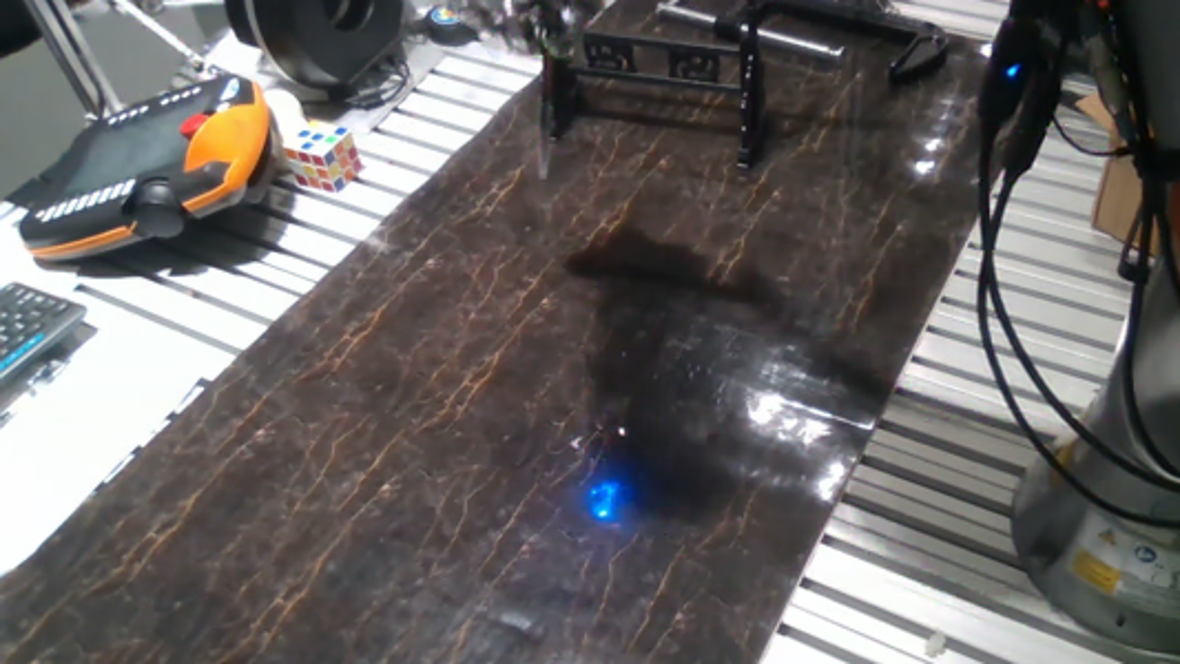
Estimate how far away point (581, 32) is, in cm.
87.8
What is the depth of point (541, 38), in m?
0.931
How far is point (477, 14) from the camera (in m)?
0.857
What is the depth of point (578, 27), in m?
0.870
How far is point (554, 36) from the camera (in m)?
0.888
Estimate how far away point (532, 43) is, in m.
0.906
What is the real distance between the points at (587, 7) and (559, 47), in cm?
7.9
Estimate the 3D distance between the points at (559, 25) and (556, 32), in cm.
1.8
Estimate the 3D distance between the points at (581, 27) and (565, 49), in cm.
6.1
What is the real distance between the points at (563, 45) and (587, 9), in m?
0.082
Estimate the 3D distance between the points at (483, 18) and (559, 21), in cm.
6.5
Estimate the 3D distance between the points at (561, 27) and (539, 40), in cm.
4.5
